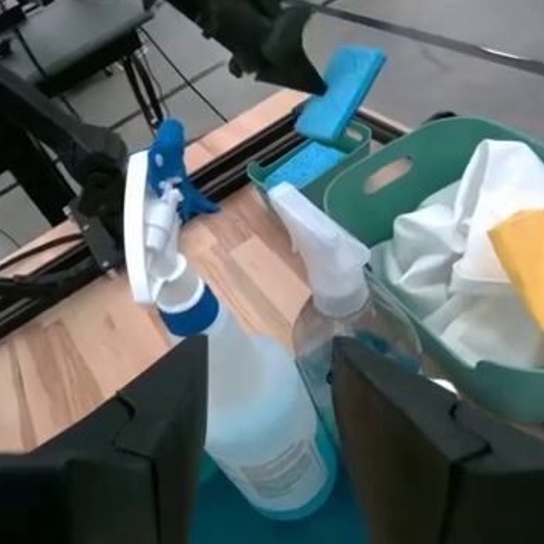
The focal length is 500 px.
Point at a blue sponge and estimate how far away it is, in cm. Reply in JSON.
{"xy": [351, 71], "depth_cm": 53.9}
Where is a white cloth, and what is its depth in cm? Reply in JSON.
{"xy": [435, 262], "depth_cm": 45.2}
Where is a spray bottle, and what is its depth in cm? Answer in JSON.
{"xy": [270, 446], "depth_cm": 32.2}
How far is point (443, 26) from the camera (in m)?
2.524
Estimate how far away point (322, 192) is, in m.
0.623
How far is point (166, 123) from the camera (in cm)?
28.2
